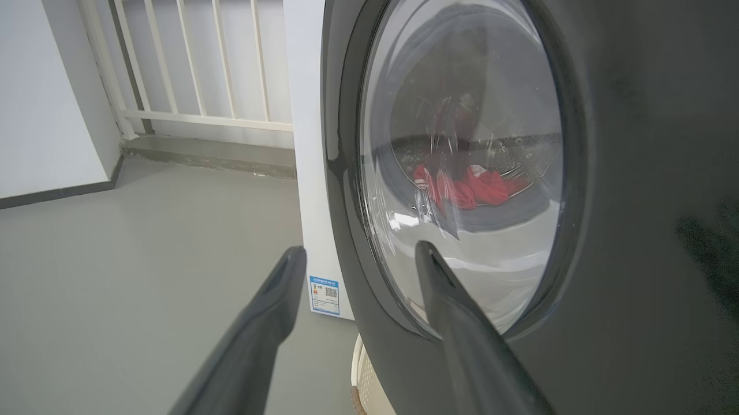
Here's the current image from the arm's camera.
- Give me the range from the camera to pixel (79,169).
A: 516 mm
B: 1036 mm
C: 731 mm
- B
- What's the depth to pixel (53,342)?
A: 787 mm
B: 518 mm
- B
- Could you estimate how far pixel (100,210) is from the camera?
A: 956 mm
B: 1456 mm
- A
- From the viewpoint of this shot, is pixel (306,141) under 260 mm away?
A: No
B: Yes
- A
